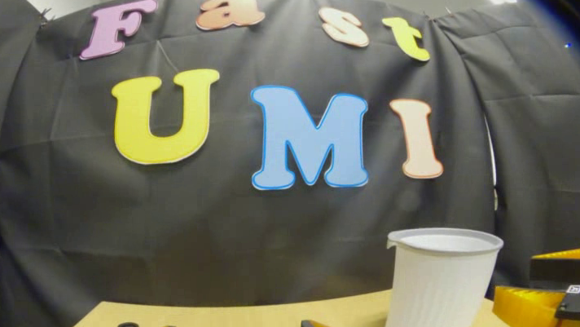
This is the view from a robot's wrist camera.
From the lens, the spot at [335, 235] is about 66cm away.
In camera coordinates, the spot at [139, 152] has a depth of 55cm.
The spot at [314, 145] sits 65cm from the camera.
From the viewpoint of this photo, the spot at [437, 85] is 75cm away.
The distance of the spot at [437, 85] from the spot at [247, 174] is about 72cm.
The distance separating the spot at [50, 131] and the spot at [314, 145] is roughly 72cm.
